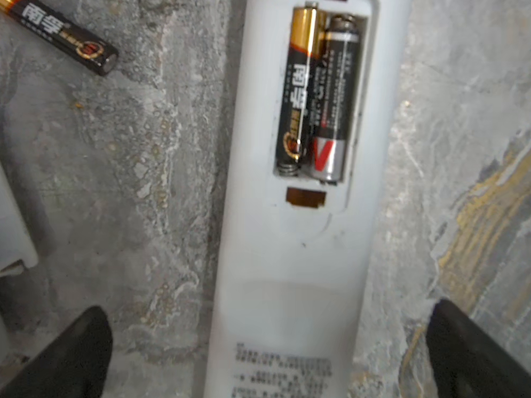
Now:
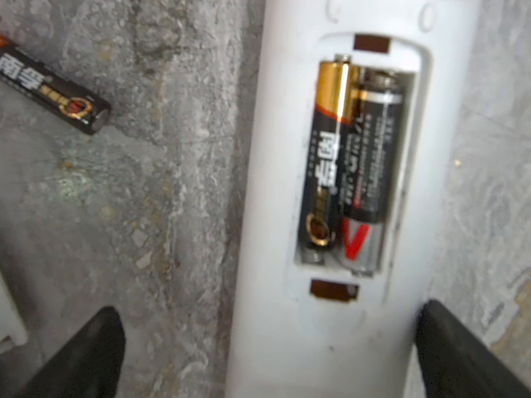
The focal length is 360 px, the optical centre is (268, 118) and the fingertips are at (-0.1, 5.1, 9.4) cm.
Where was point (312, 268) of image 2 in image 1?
[288, 178]
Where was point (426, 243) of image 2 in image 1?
[379, 157]
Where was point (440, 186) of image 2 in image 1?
[388, 109]
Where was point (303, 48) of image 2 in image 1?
out of view
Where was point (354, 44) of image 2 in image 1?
out of view
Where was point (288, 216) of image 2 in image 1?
[269, 134]
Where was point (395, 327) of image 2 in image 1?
[355, 226]
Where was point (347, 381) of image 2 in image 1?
[317, 273]
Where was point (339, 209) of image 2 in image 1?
[309, 129]
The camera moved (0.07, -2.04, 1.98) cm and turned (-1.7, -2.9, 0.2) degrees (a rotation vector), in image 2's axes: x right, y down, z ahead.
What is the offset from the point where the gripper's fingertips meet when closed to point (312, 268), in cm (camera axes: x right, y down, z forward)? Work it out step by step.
In image 1: (288, 178)
Lens distortion: small
With the camera's turn undone = (288, 178) rotated by (1.7, 2.9, -0.2) degrees = (306, 167)
Shift in y = 167 - 268 = -101 px
Pixels from centre = 167 - 118 = 49 px
Depth = (focal length * move down - pixels from centre * move ahead) / shift = (360 * (-2.04) - 49 * 1.98) / (-101) = (-734.4 - 97.02) / (-101) = -831.42 / (-101) = 8.2 cm
Right of the camera ~ 1.0 cm
Down from the camera ~ 3.2 cm
From the fingertips = (right, down, depth) - fingertips = (1.0, 3.2, 8.2) - (-0.1, 5.1, 9.4) = (1.1, -1.9, -1.2) cm
Between the fingers? no
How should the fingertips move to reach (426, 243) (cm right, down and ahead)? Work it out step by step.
In image 1: (379, 157)
Lens distortion: small
With the camera's turn undone = (379, 157) rotated by (1.7, 2.9, -0.2) degrees = (399, 146)
Shift in y = 146 - 243 = -97 px
Pixels from centre = 146 - 118 = 28 px
Depth = (focal length * move down - pixels from centre * move ahead) / shift = (360 * (-2.04) - 28 * 1.98) / (-97) = (-734.4 - 55.44) / (-97) = -789.84 / (-97) = 8.1 cm
Right of the camera ~ 3.6 cm
Down from the camera ~ 2.6 cm
From the fingertips = (right, down, depth) - fingertips = (3.6, 2.6, 8.1) - (-0.1, 5.1, 9.4) = (3.7, -2.5, -1.3) cm
Between the fingers? no
